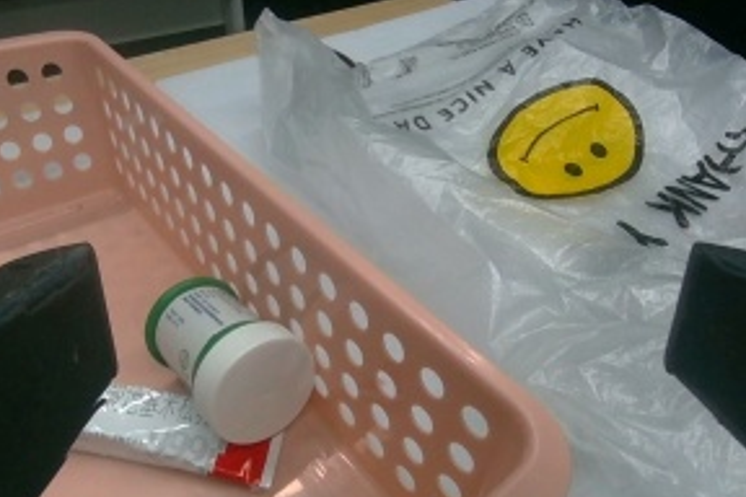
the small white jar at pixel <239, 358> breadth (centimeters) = 3
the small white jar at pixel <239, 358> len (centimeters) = 6
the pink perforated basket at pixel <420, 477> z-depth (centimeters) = 17
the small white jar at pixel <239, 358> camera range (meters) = 0.17
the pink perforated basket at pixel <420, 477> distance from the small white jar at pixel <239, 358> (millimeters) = 66
